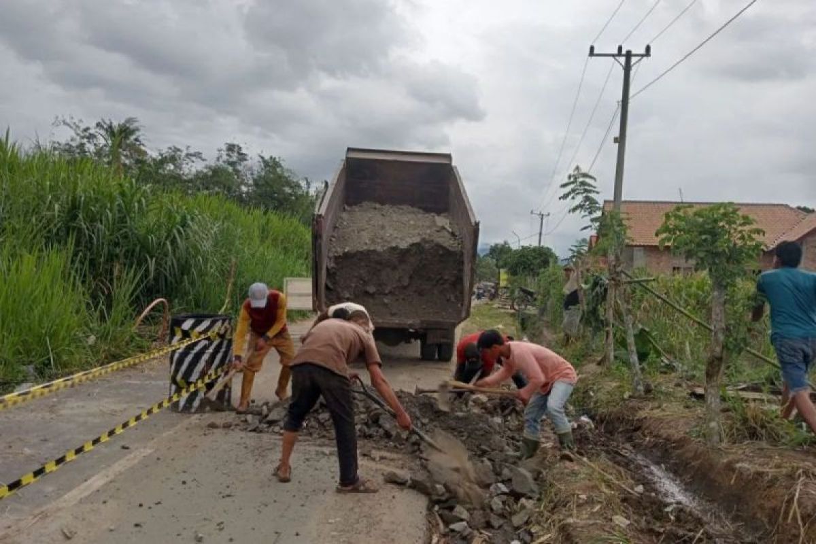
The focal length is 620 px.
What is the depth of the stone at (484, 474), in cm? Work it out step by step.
Endpoints: (479, 459), (489, 485)
Real size: about 21.6 cm
Apparent size = sqrt((489 - 479)^2 + (485 - 459)^2) = 28 px
Depth = focal length * real size / apparent size = 620 * 21.6 / 28 = 478.3 cm
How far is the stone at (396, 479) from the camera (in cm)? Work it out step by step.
Endpoints: (382, 474), (411, 481)
Real size: about 21.0 cm
Apparent size = sqrt((411 - 382)^2 + (481 - 474)^2) = 30 px
Depth = focal length * real size / apparent size = 620 * 21.0 / 30 = 434.0 cm
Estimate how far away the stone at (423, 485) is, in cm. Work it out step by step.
Endpoints: (409, 478), (434, 490)
Real size: about 19.1 cm
Apparent size = sqrt((434 - 409)^2 + (490 - 478)^2) = 28 px
Depth = focal length * real size / apparent size = 620 * 19.1 / 28 = 422.9 cm
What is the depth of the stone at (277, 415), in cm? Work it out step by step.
Endpoints: (285, 403), (271, 424)
Real size: about 23.5 cm
Apparent size = sqrt((285 - 271)^2 + (424 - 403)^2) = 25 px
Depth = focal length * real size / apparent size = 620 * 23.5 / 25 = 582.8 cm
